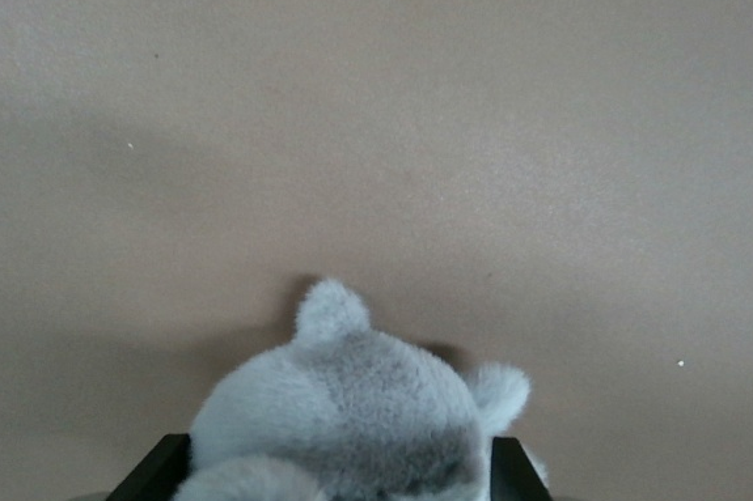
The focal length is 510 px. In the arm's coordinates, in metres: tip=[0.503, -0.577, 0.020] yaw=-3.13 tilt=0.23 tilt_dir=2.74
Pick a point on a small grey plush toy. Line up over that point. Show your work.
Small grey plush toy: at (343, 438)
Where the gripper would land: (341, 465)
Gap right in the image ≈ -0.004 m
Gap up in the image ≈ 0.026 m
Image right, in the arm's axes = (cos(yaw), sin(yaw)) = (cos(-3.13), sin(-3.13)) = (-1.000, -0.012)
Image up, in the arm's axes = (-sin(yaw), cos(yaw)) = (0.012, -1.000)
Move = gap right × image right + gap up × image up = -0.004 × (-1.000, -0.012) + 0.026 × (0.012, -1.000) = (0.004, -0.026) m
Goal = tip + move = (0.503, -0.577) + (0.004, -0.026) = (0.507, -0.603) m
Length of the move = √(0.004² + (-0.026)²) = 0.026 m
Lined up already (within 0.02 m)? 0.026 ≥ 0.02, so no
